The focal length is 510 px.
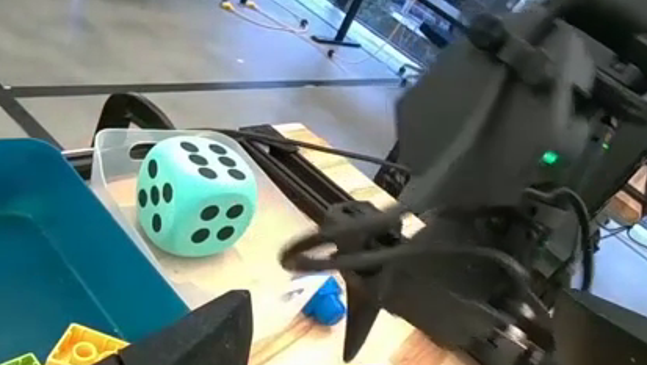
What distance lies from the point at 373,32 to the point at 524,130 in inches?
196.29

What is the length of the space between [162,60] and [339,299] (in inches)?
105.23

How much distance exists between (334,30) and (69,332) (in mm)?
4873

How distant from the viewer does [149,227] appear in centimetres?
45.2

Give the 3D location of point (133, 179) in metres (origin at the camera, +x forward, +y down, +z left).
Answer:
(0.492, -0.002, 0.176)

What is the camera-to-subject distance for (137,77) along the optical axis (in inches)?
102.79

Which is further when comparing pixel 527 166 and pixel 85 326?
pixel 85 326

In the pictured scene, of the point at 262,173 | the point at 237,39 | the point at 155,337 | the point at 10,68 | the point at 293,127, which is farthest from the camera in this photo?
the point at 237,39

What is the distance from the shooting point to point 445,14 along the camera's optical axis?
4194 mm

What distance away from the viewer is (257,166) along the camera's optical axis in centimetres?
65.6

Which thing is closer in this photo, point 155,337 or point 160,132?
point 155,337

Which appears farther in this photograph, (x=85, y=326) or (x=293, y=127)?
(x=293, y=127)

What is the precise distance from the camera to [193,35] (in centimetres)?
339.5

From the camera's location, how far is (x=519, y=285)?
8.73 inches

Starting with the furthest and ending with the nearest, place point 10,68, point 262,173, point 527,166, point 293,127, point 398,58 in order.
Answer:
point 398,58 > point 10,68 > point 293,127 > point 262,173 > point 527,166

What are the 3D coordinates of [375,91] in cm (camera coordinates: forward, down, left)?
(415.1, -72.6, -42.5)

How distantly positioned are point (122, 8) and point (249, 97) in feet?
3.26

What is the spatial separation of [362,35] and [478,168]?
499.3cm

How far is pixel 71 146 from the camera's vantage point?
1.95m

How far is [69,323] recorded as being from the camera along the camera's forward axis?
364 millimetres

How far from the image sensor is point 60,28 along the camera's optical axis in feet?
8.73

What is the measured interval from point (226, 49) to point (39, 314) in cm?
325.8

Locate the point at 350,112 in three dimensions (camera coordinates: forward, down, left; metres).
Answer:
(3.536, -0.478, -0.190)
